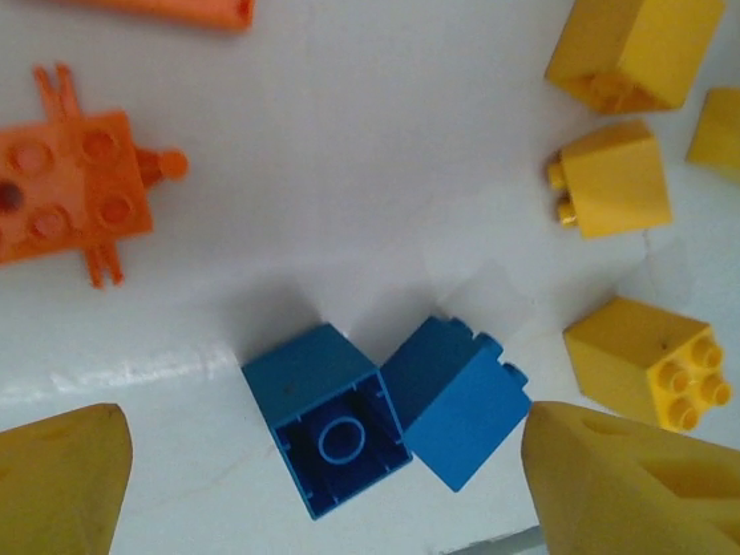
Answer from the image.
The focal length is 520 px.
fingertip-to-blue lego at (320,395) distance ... 1.5 in
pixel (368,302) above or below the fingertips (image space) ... above
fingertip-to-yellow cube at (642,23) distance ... 6.0 in
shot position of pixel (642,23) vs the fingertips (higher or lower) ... higher
